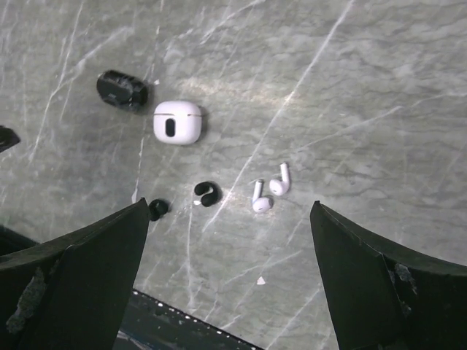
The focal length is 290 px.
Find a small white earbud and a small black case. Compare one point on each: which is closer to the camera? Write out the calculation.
Small white earbud: at (279, 187), depth: about 26.8 cm
Small black case: at (120, 90), depth: about 31.1 cm
Comparison: 26.8 < 31.1
Closer to the camera: small white earbud
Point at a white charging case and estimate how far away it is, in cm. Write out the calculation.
Location: (177, 118)
Edge pixels: (177, 100), (177, 144)
Size in pixels = 144 - 100 = 44 px
True size: about 4.4 cm
Depth = focal length * true size / size in pixels = 290 * 4.4 / 44 = 29.0 cm
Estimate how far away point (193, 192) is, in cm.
31.7
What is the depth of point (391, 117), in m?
0.239
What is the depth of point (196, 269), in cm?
32.4
